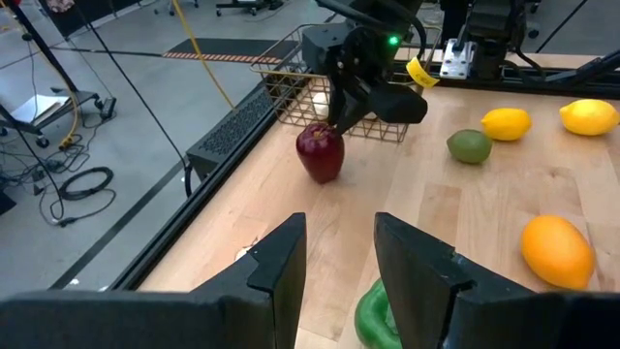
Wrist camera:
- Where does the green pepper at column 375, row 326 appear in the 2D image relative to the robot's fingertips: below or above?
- In the 2D image, the green pepper at column 375, row 326 is below the robot's fingertips.
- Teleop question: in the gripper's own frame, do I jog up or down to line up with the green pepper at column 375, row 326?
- Go down.
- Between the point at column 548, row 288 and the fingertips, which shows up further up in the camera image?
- In the camera image, the fingertips appear further up.
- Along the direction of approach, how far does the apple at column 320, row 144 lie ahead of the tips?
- About 334 mm along the axis.
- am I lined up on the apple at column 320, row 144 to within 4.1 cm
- no
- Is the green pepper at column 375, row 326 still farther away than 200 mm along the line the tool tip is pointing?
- no
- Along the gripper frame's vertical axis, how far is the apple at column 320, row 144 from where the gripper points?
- Shift 52 mm down.
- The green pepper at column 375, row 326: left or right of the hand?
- Right, I think.
